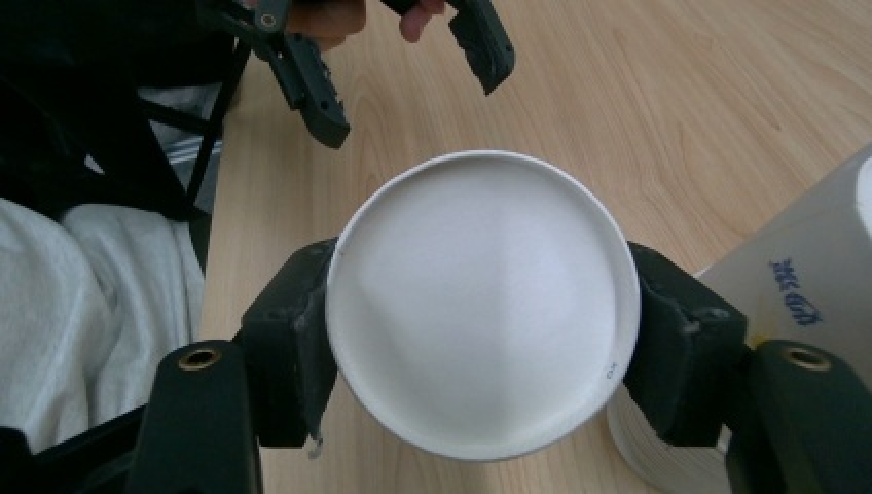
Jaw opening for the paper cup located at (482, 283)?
5.6 cm
